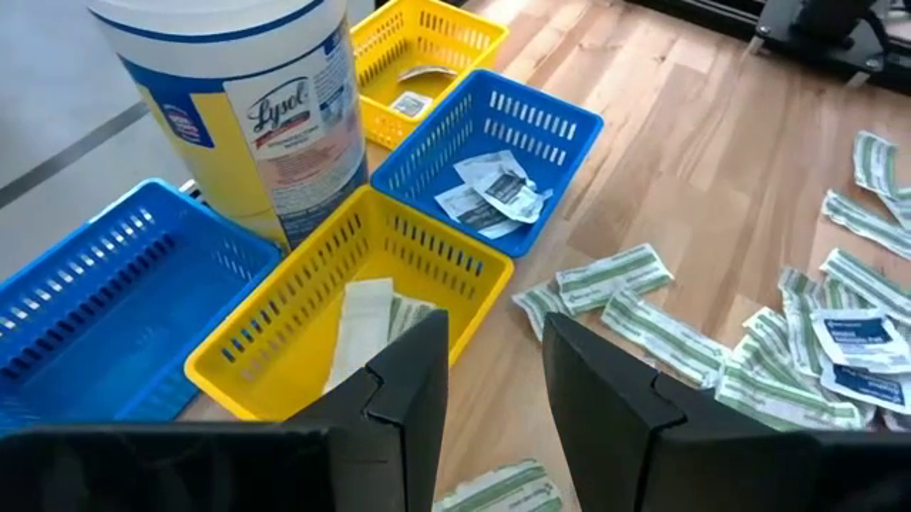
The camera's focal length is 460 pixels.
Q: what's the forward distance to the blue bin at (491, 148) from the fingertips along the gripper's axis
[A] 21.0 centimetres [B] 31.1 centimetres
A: B
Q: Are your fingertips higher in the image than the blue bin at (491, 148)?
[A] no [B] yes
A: A
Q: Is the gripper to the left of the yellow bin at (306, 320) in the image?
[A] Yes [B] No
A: B
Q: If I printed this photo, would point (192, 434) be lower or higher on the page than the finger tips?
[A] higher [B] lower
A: B
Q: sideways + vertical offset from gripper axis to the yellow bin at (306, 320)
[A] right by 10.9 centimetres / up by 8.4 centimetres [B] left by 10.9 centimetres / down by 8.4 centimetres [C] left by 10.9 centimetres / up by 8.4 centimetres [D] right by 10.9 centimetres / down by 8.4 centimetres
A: B
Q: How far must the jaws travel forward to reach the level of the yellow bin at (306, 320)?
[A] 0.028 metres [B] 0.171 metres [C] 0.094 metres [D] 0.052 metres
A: B
